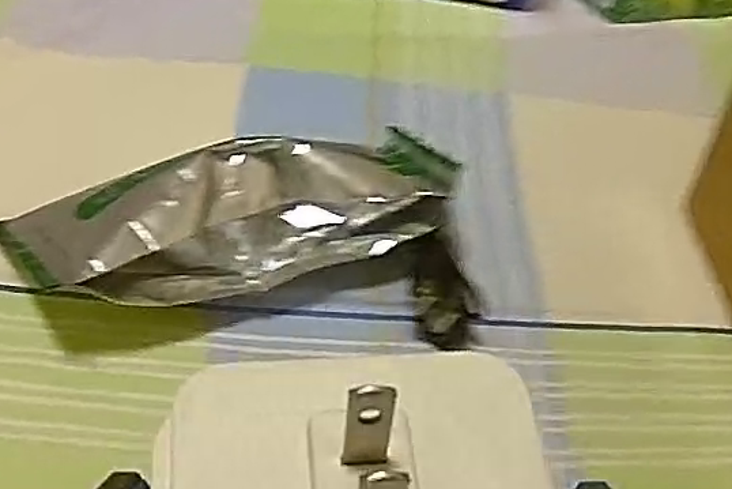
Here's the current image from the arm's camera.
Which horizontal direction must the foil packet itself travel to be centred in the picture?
right
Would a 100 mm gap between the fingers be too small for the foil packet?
No.
